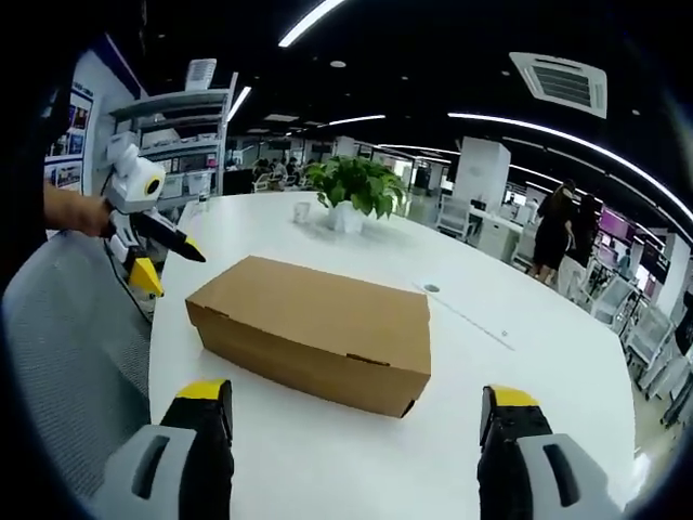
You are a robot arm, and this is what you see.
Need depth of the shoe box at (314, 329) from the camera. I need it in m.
0.23 m from the camera.

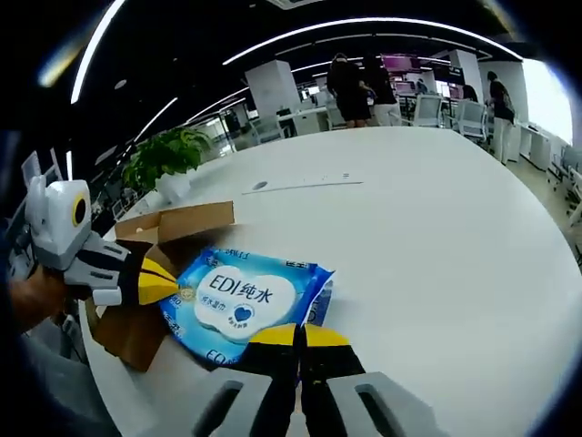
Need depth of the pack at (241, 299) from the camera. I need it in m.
0.16 m from the camera.

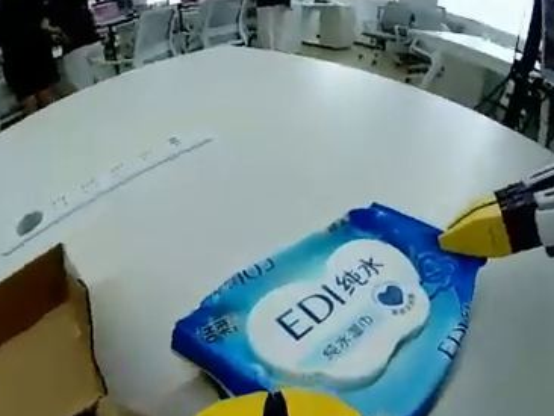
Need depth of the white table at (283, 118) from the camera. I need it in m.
0.44 m from the camera.

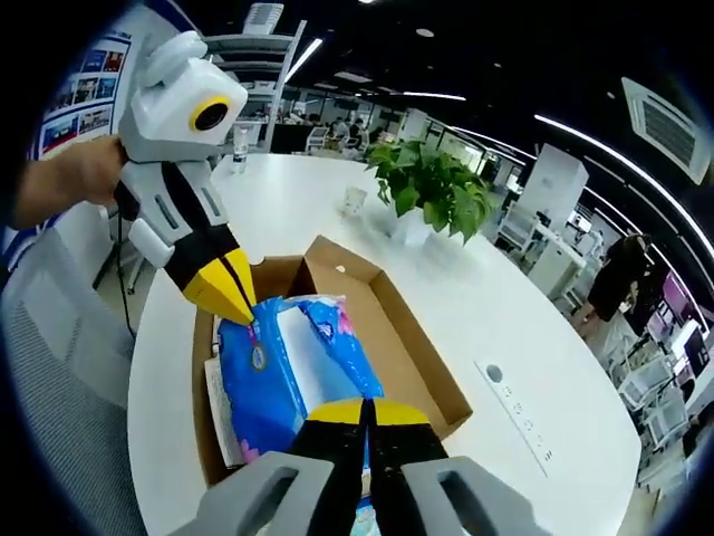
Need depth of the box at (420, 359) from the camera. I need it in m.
0.34 m from the camera.

